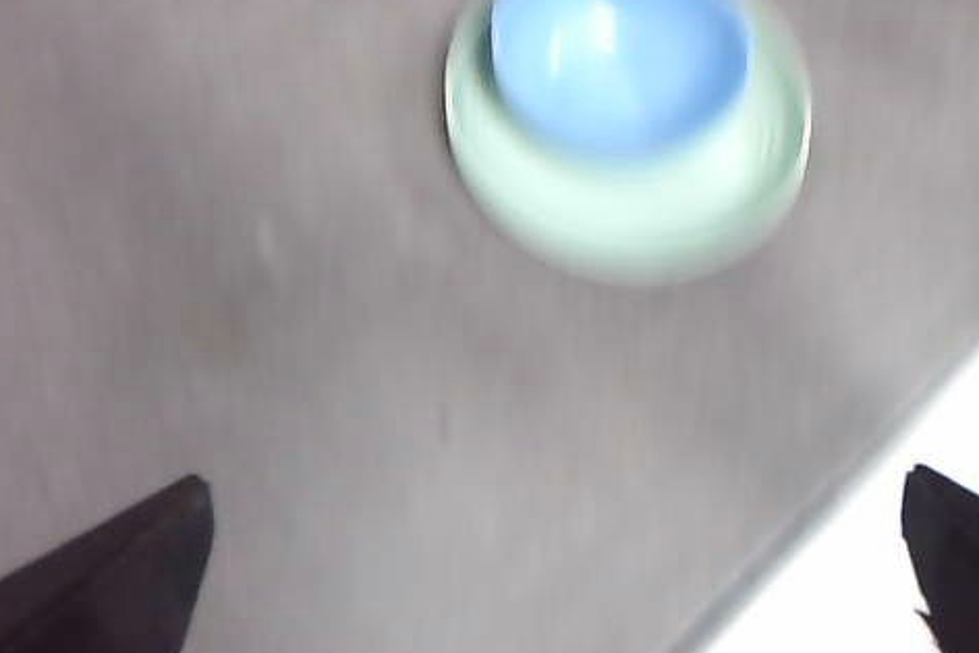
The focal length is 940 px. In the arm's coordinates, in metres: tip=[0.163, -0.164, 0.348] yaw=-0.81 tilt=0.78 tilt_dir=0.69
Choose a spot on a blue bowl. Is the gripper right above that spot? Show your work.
Blue bowl: at (621, 42)
Where the gripper would land: (513, 634)
Offset right in the image ≈ 0.056 m
Offset up in the image ≈ 0.317 m
Image right, in the arm's axes = (cos(yaw), sin(yaw)) = (cos(-0.81), sin(-0.81)) = (0.689, -0.724)
Image up, in the arm's axes = (-sin(yaw), cos(yaw)) = (0.724, 0.689)
Move = offset right × image right + offset up × image up = 0.056 × (0.689, -0.724) + 0.317 × (0.724, 0.689) = (0.268, 0.178) m
Goal = tip + move = (0.163, -0.164) + (0.268, 0.178) = (0.431, 0.014) m
Distance to move = √(0.268² + 0.178²) = 0.322 m
Lined up (within 0.02 m)? 0.322 ≥ 0.02, so no
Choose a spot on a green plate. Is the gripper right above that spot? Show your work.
Green plate: at (677, 216)
Where the gripper would land: (513, 634)
Offset right in the image ≈ 0.085 m
Offset up in the image ≈ 0.209 m
Image right, in the arm's axes = (cos(yaw), sin(yaw)) = (cos(-0.81), sin(-0.81)) = (0.689, -0.724)
Image up, in the arm's axes = (-sin(yaw), cos(yaw)) = (0.724, 0.689)
Move = offset right × image right + offset up × image up = 0.085 × (0.689, -0.724) + 0.209 × (0.724, 0.689) = (0.210, 0.082) m
Goal = tip + move = (0.163, -0.164) + (0.210, 0.082) = (0.373, -0.082) m
Distance to move = √(0.210² + 0.082²) = 0.225 m
Lined up (within 0.02 m)? 0.225 ≥ 0.02, so no
